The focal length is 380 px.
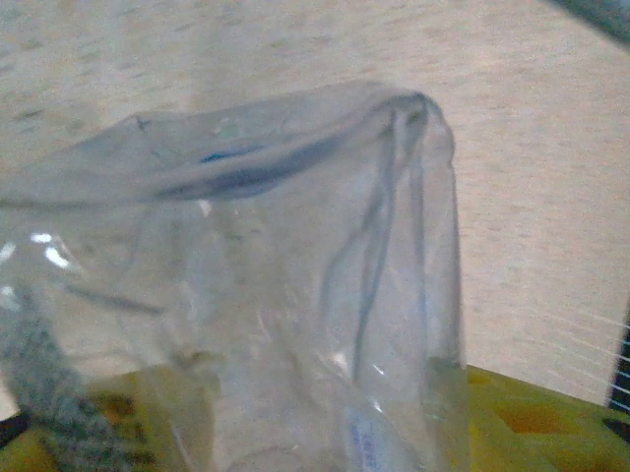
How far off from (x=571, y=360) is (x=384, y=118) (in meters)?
0.325

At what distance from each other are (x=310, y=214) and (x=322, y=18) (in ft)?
0.248

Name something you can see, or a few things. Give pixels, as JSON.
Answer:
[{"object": "clear bottle", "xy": [276, 275]}]

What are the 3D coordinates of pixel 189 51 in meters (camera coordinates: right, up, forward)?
(-0.039, 0.057, 0.119)

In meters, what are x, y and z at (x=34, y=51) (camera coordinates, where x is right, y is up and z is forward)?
(-0.072, 0.048, 0.098)

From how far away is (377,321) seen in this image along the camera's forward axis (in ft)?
0.653

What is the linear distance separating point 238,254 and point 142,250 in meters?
0.035

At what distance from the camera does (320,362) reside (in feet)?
0.597

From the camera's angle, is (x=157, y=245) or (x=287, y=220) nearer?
(x=157, y=245)

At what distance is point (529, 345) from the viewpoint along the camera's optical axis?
0.297 metres

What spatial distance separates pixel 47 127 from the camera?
4.04 inches

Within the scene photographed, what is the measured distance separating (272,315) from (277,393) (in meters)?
0.041

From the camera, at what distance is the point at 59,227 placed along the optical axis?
11.0 cm

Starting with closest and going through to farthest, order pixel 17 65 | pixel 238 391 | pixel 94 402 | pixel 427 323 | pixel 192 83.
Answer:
pixel 94 402 → pixel 17 65 → pixel 192 83 → pixel 238 391 → pixel 427 323

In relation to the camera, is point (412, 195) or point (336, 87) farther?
point (412, 195)

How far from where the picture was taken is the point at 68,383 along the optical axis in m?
0.119

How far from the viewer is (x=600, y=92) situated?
0.278 meters

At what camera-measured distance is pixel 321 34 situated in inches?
5.63
